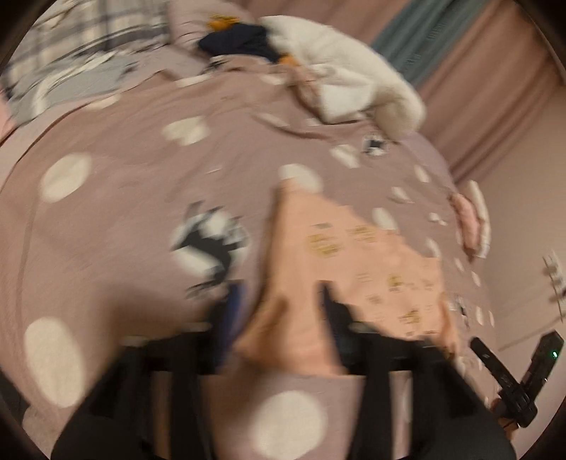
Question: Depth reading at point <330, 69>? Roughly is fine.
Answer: 18in

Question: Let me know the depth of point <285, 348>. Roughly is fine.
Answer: 6in

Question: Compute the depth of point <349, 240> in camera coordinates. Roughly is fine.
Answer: 11in

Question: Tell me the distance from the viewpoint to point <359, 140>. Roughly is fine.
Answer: 21in

